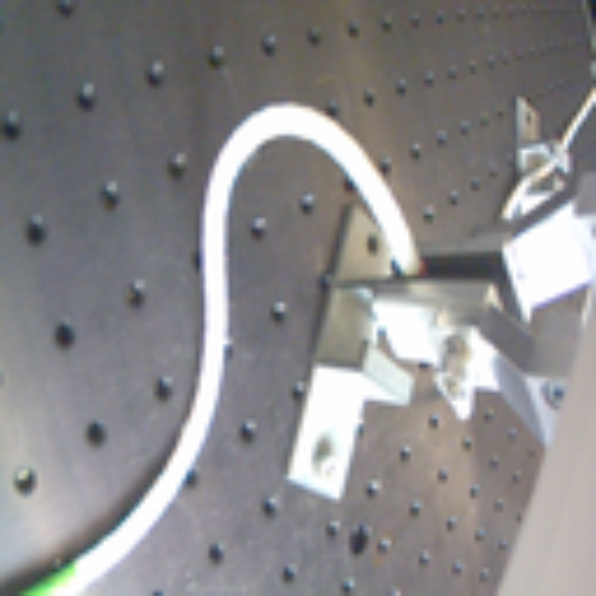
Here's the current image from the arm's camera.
**Depth reading at the surface at (34, 179)? Roughly is fine.**
13 cm.

**What distance separates the surface at (179, 514) from the surface at (193, 356)? Roughly is fine.**
Looks like 4 cm.

**Can you tell me whether the surface at (169, 416) or the surface at (272, 547) is closer to the camera?**
The surface at (169, 416), I think.

**How far away from the viewer does the surface at (211, 337) sit? Roughly is fine.**
Its depth is about 15 cm.

**Is the distance from the camera to the surface at (179, 514) smaller than the distance from the camera to the surface at (477, 216)? (yes/no)**
Yes

**Not the pixel distance, the real one: how far is the surface at (272, 547) from the surface at (34, 179)? Roughly is fine.**
Estimated: 13 cm.

**How far into the scene is the surface at (193, 356), counting from the camera? Roughly is fine.**
Close to 16 cm.

